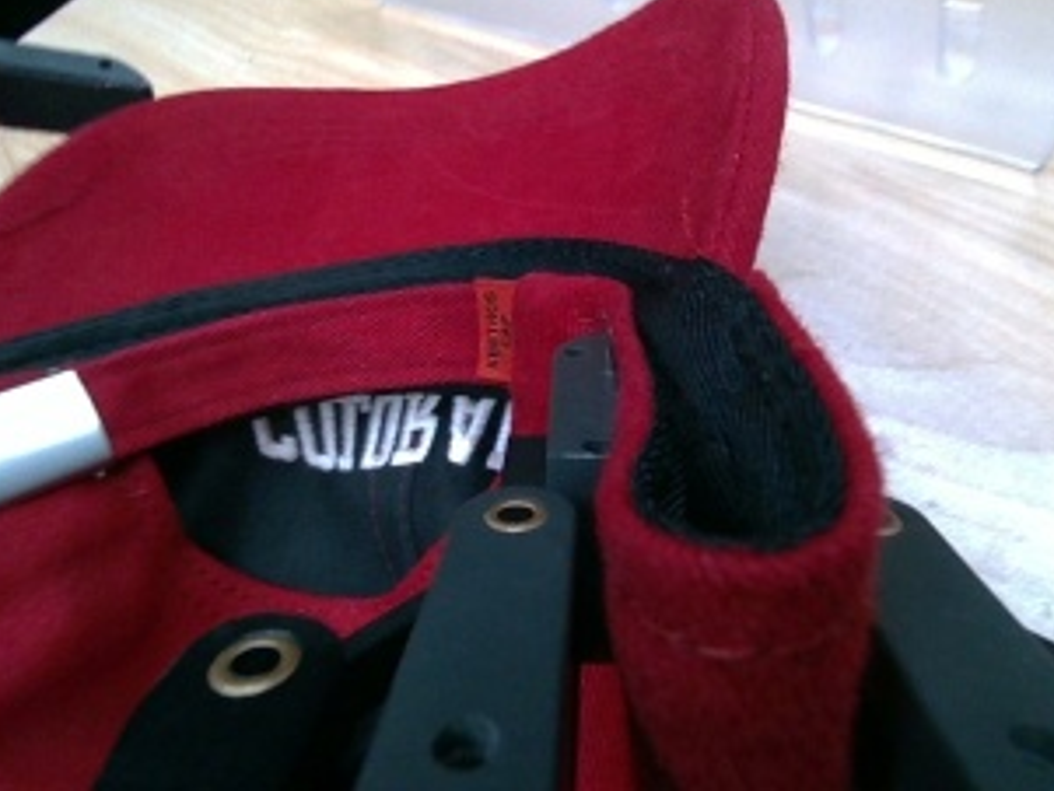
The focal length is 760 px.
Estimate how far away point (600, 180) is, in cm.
19.2
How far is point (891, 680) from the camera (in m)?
0.06
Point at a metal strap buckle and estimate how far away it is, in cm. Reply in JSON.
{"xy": [26, 435], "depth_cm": 15.4}
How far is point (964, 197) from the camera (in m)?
0.22
